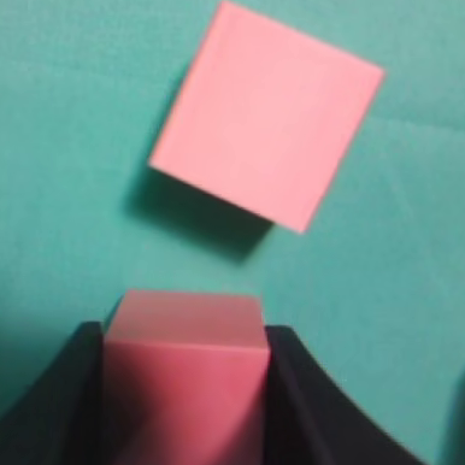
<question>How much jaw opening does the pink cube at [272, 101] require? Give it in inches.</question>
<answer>around 1.2 inches</answer>
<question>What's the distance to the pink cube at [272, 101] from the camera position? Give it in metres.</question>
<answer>around 0.101 metres</answer>
